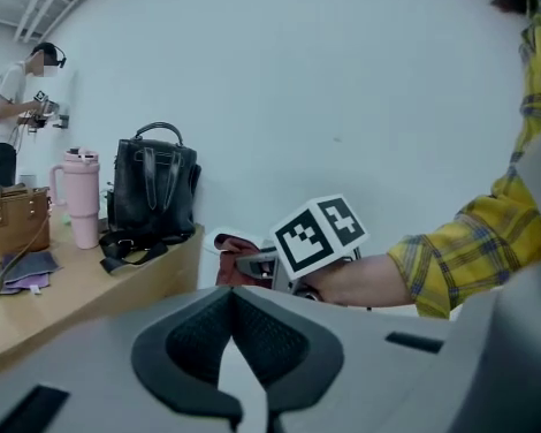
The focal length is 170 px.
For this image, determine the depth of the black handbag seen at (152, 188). 364 mm
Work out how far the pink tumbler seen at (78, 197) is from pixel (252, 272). 439 mm
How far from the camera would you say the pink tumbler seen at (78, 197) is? 256 mm
